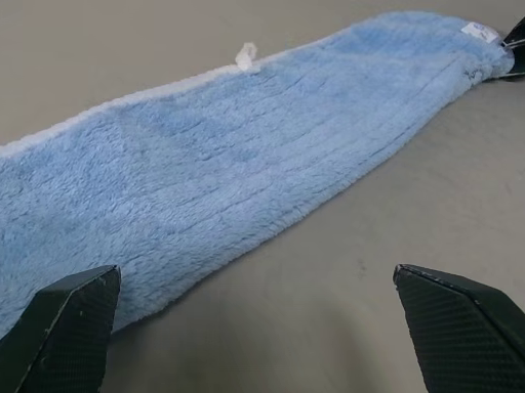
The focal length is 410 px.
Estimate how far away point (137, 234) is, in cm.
13.2
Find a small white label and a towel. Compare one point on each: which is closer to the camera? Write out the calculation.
Small white label: at (476, 30), depth ≈ 27.0 cm
Towel: at (165, 181), depth ≈ 15.2 cm
Comparison: 15.2 < 27.0
Closer: towel
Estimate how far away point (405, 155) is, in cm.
22.9
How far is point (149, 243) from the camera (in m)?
0.13
